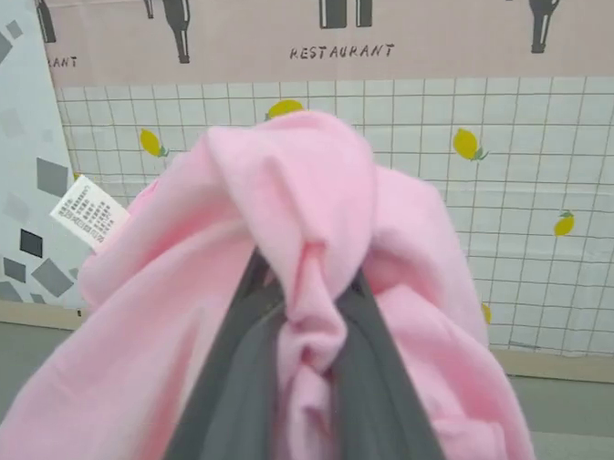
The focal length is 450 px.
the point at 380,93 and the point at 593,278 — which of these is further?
the point at 593,278

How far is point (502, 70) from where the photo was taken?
0.68m

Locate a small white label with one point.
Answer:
(89, 213)

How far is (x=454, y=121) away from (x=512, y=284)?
1.048 feet

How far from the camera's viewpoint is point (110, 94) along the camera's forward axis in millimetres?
782

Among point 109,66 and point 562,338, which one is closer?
point 109,66

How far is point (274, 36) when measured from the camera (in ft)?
2.29

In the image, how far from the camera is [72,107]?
80.5cm

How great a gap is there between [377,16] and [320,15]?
0.09m

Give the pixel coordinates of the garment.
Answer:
(286, 358)

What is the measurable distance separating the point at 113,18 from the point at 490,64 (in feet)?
2.01

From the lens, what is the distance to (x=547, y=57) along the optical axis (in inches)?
25.91

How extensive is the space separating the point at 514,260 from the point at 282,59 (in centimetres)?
52.7

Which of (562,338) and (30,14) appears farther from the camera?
(562,338)

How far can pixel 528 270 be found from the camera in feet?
2.67

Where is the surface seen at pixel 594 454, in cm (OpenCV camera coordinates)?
(23.6, 18.5, 38.9)

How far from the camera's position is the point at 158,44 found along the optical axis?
72.9 centimetres

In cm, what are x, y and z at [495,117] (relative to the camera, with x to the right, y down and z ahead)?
(29.2, -17.8, 70.6)

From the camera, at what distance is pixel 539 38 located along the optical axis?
25.53 inches
